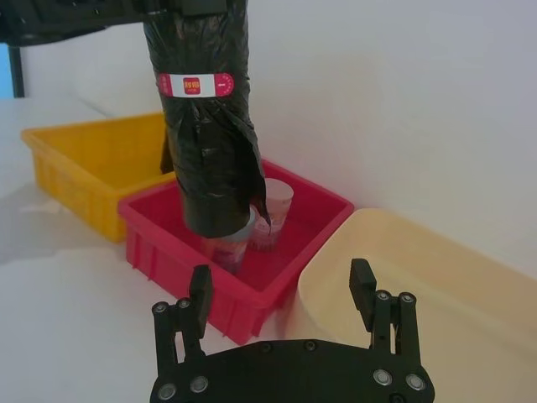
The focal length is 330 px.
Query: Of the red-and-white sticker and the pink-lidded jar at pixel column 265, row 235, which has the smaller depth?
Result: red-and-white sticker
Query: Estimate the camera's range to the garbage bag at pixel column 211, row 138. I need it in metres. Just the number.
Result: 0.161
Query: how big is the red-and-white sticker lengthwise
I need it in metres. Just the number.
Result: 0.035
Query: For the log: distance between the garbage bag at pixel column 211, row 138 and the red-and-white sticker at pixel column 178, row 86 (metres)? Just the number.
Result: 0.028
